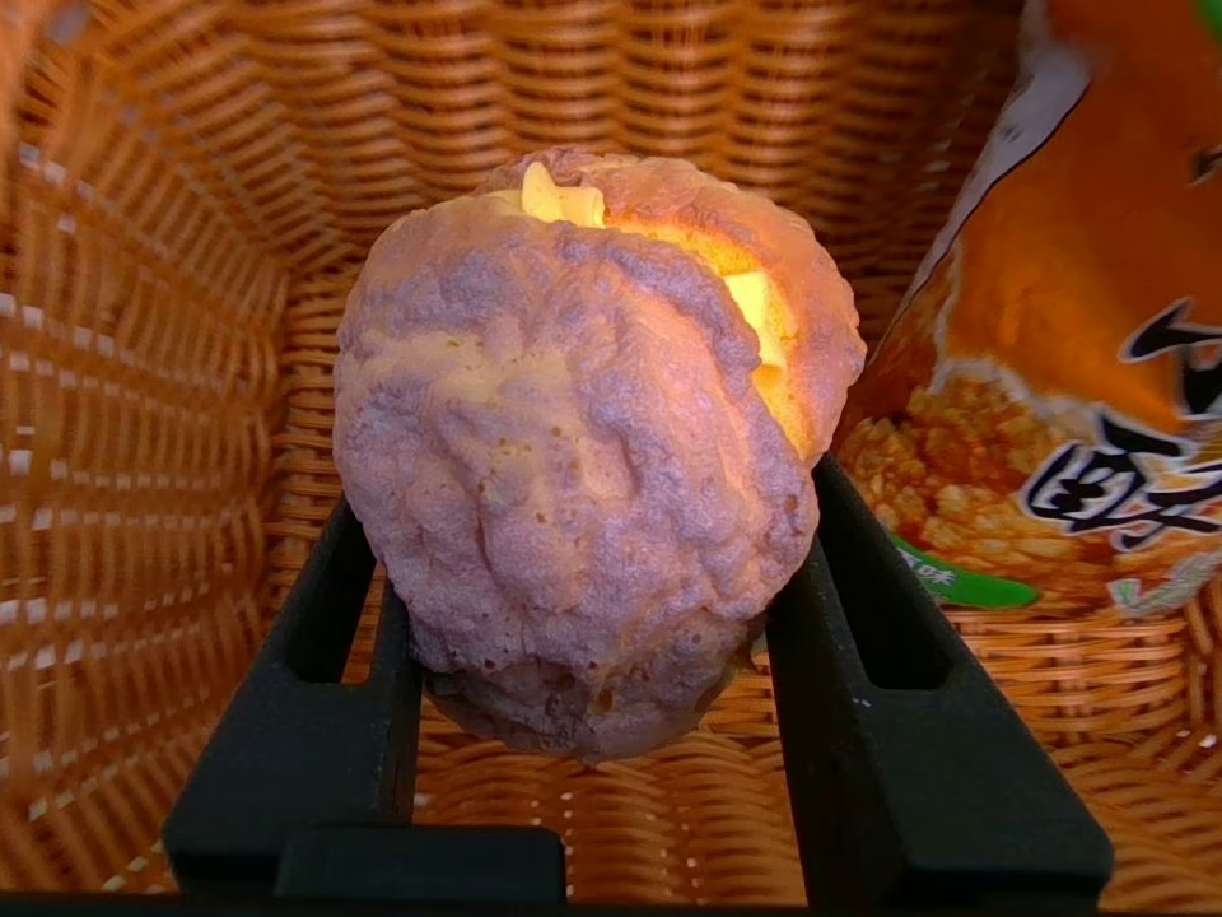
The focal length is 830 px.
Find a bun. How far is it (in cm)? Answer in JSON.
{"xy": [583, 445], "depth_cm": 8.3}
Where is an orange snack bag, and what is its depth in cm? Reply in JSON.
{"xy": [1116, 381], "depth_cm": 12.2}
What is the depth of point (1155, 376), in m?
0.12
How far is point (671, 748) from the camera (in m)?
0.19
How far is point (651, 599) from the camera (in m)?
0.09
